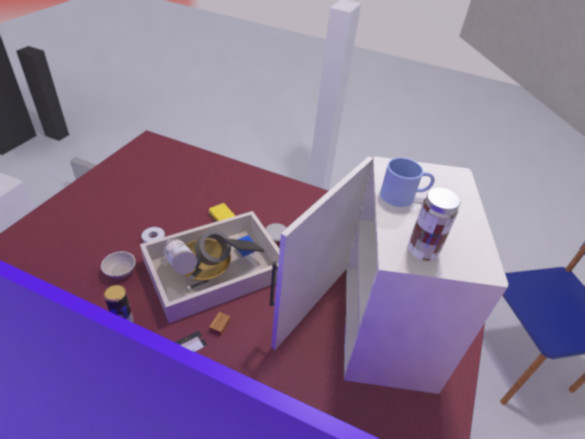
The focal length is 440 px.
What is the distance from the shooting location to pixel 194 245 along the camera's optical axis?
1416mm

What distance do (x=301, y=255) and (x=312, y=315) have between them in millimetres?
332

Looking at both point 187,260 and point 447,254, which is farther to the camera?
point 187,260

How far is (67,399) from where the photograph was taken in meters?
0.893

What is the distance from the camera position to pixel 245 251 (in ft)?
4.691

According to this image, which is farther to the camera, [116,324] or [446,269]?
[446,269]

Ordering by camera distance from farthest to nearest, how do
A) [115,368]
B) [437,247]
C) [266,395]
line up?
[437,247], [115,368], [266,395]

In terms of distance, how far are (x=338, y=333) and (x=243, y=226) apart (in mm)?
495

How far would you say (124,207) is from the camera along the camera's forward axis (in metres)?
1.577

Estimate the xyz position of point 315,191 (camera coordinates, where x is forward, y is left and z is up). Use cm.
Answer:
(173.1, -9.2, 11.0)

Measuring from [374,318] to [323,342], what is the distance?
1.018 ft

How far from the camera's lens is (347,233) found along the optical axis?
49.91 inches

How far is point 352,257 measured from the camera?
1.392 m

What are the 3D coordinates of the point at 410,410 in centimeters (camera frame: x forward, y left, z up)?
(110.6, -29.8, -48.0)

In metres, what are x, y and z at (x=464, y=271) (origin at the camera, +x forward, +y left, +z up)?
(0.873, -0.343, -0.103)

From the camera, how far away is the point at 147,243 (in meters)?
1.353

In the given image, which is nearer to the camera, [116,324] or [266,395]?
[266,395]

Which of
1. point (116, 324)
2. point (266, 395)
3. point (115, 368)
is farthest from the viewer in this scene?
point (115, 368)

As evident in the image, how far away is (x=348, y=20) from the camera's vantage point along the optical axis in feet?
6.968

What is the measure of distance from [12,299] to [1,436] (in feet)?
4.386

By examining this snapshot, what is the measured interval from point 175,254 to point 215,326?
0.752 feet

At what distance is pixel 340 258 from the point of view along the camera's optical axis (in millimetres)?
1323

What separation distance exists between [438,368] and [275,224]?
0.704 metres
